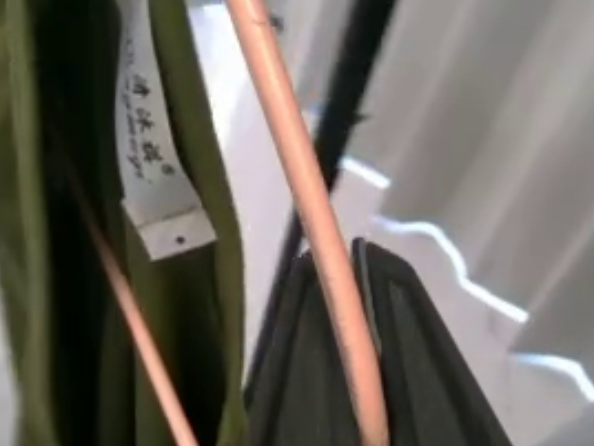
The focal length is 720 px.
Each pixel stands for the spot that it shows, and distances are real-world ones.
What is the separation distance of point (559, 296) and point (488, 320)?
0.180 m

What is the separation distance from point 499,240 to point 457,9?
449mm

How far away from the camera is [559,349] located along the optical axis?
1363 mm

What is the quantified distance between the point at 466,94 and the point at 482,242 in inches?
11.89

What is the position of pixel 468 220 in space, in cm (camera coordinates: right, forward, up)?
(36.3, 151.2, 0.3)

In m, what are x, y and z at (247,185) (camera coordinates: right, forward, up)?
(-0.108, 1.589, 0.082)

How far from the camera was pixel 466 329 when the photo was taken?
4.688 feet

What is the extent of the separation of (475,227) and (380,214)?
0.219m

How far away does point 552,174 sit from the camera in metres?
1.305

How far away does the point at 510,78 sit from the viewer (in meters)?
1.351

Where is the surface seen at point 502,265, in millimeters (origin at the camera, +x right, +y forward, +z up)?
(418, 1452, -87)

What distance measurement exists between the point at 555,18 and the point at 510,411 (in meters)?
0.699

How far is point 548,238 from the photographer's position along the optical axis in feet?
4.456

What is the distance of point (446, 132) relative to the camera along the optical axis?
4.776ft

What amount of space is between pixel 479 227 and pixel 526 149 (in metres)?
0.201

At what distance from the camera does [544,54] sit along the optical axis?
50.49 inches

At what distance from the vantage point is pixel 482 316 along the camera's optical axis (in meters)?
1.457

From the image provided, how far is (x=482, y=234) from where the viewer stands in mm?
1475
